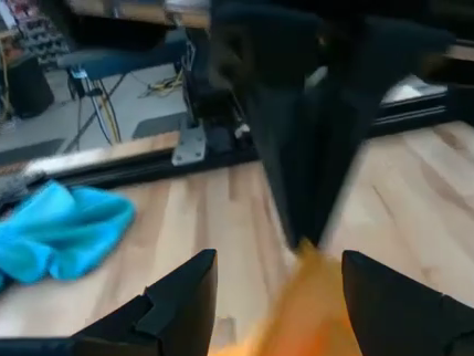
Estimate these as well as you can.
**Question:** Find: distance between gripper tips and the towel at (53, 239).
(1) 41.0 centimeters (2) 69.3 centimeters
**Answer:** 1

